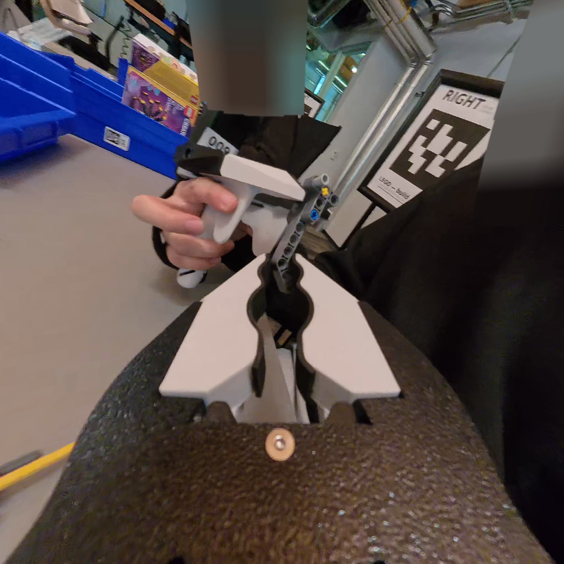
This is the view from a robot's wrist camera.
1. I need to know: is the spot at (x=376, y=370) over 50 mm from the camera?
yep
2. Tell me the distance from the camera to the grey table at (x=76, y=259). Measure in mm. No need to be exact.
225 mm
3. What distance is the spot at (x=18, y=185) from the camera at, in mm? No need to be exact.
260 mm
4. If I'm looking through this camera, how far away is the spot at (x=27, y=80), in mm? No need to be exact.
324 mm
